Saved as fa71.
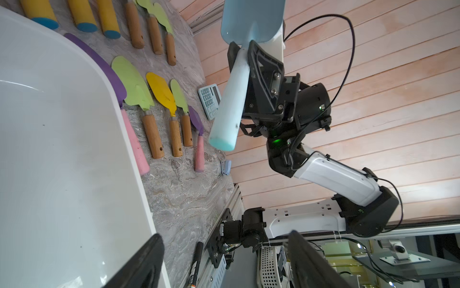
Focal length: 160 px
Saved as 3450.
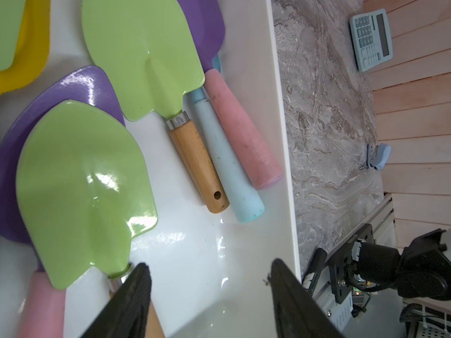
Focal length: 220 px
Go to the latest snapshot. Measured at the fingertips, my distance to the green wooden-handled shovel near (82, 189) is 8.7 centimetres.
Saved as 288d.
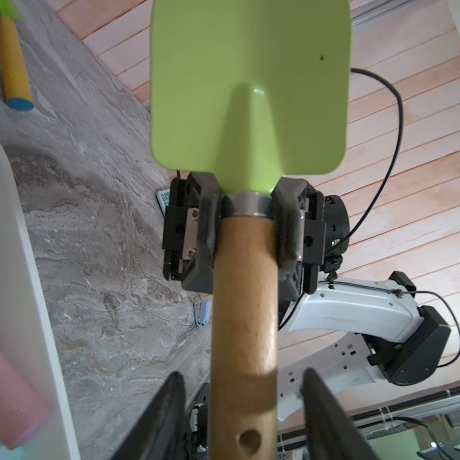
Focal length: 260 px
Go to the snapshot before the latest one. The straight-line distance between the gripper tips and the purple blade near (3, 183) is 11.0 centimetres.
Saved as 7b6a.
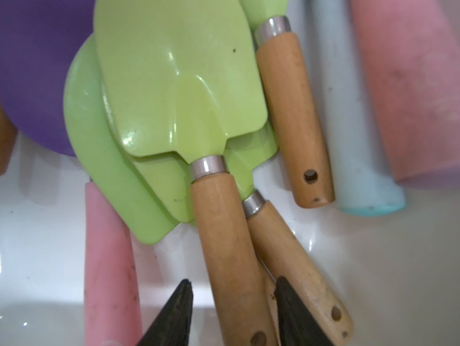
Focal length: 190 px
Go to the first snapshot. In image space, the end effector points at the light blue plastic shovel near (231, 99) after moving up.
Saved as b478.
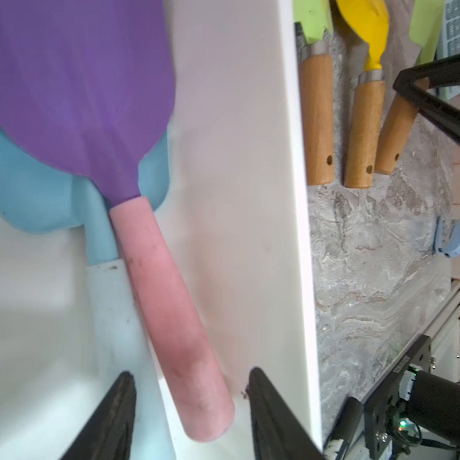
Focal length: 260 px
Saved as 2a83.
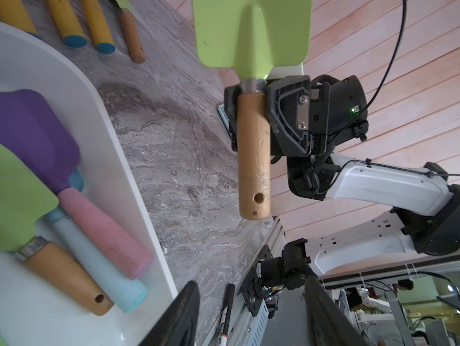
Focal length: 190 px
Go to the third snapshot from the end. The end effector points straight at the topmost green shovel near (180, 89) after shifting 2.4 centimetres left and 8.1 centimetres up.
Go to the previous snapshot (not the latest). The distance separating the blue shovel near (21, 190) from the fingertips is 8.9 centimetres.
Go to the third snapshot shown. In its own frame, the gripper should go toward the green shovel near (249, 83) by 0.2 centimetres right and 9.1 centimetres up.
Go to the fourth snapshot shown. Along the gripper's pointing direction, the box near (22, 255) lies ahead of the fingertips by 1.8 centimetres.
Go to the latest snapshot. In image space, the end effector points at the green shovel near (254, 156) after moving up.
